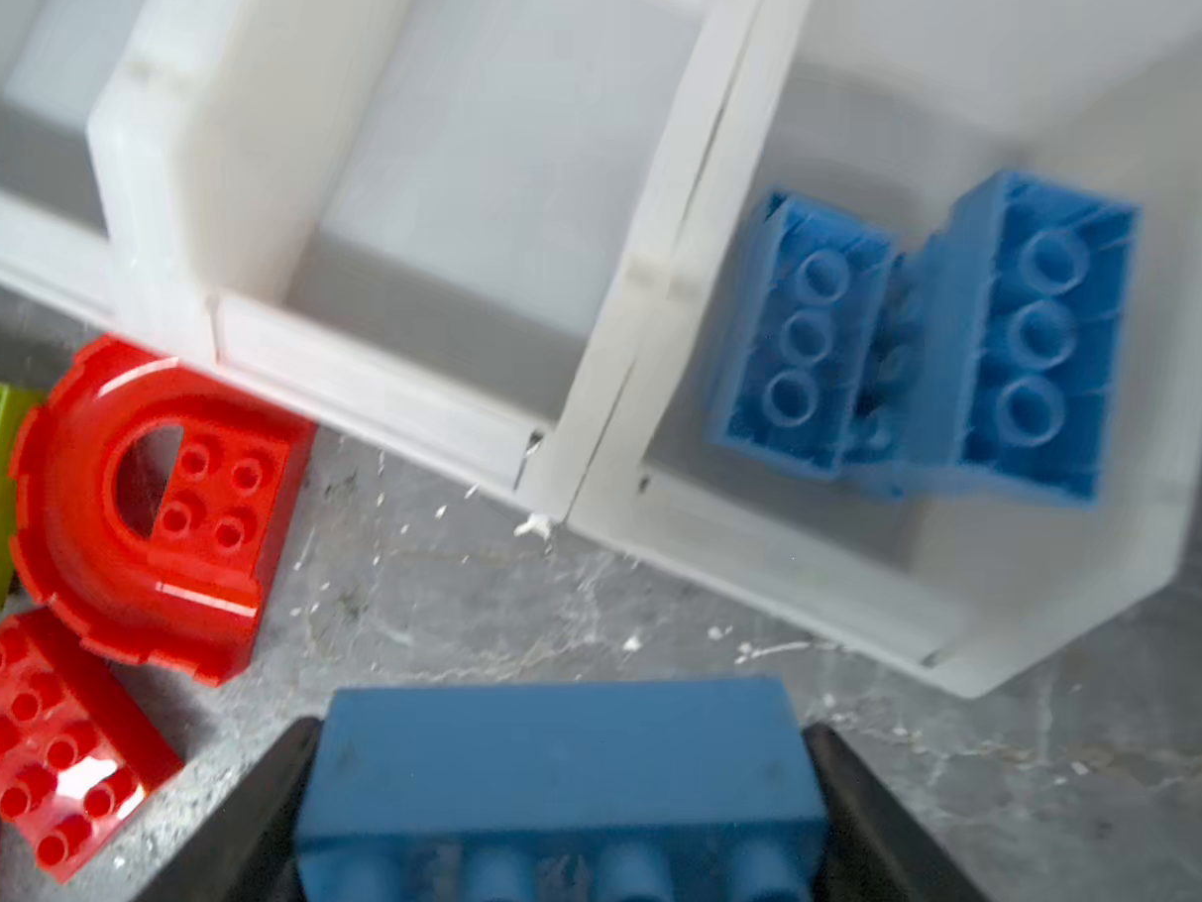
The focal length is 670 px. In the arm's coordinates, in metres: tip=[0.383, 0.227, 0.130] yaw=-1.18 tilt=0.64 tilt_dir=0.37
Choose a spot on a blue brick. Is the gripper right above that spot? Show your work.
Blue brick: pixel (560, 795)
Spot straight below the gripper: (561, 751)
Offset right in the image ≈ -0.001 m
Offset up in the image ≈ 0.003 m
Image right, in the arm's axes = (cos(yaw), sin(yaw)) = (cos(-1.18), sin(-1.18)) = (0.381, -0.925)
Image up, in the arm's axes = (-sin(yaw), cos(yaw)) = (0.925, 0.381)
Move = offset right · image right + offset up · image up = -0.001 · (0.381, -0.925) + 0.003 · (0.925, 0.381) = (0.002, 0.002) m
Target = tip + move = (0.383, 0.227) + (0.002, 0.002) = (0.385, 0.229) m
Length of the move = √(0.002² + 0.002²) = 0.003 m
Lined up (within 0.02 m)? 0.003 < 0.02, so yes
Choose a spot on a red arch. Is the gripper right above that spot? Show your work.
Red arch: pixel (139, 498)
Spot straight below the gripper: (561, 751)
Offset right in the image ≈ -0.130 m
Offset up in the image ≈ 0.033 m
Image right, in the arm's axes = (cos(yaw), sin(yaw)) = (cos(-1.18), sin(-1.18)) = (0.381, -0.925)
Image up, in the arm's axes = (-sin(yaw), cos(yaw)) = (0.925, 0.381)
Move = offset right · image right + offset up · image up = -0.130 · (0.381, -0.925) + 0.033 · (0.925, 0.381) = (-0.019, 0.133) m
Target = tip + move = (0.383, 0.227) + (-0.019, 0.133) = (0.364, 0.360) m
Length of the move = √((-0.019)² + 0.133²) = 0.134 m
Lined up (within 0.02 m)? 0.134 ≥ 0.02, so no
